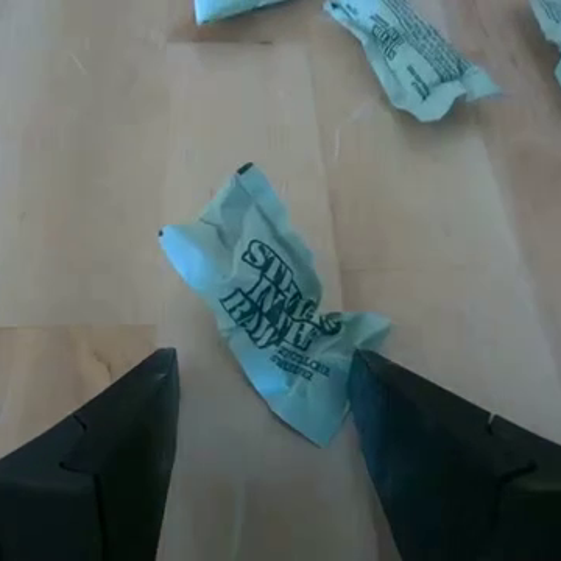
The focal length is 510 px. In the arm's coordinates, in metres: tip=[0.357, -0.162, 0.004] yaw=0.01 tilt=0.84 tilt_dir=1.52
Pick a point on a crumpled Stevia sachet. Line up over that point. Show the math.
Crumpled Stevia sachet: at (273, 307)
Where the gripper would land: (267, 373)
Offset right in the picture ≈ 0.000 m
Offset up in the picture ≈ 0.011 m
Picture right, in the arm's axes = (cos(yaw), sin(yaw)) = (cos(0.01), sin(0.01)) = (1.000, 0.010)
Picture up, in the arm's axes = (-sin(yaw), cos(yaw)) = (-0.010, 1.000)
Move = offset right × picture right + offset up × picture up = 0.000 × (1.000, 0.010) + 0.011 × (-0.010, 1.000) = (0.000, 0.011) m
Target = tip + move = (0.357, -0.162) + (0.000, 0.011) = (0.357, -0.151) m
Length of the move = √(0.000² + 0.011²) = 0.011 m
Lined up already (within 0.02 m)? 0.011 < 0.02, so yes
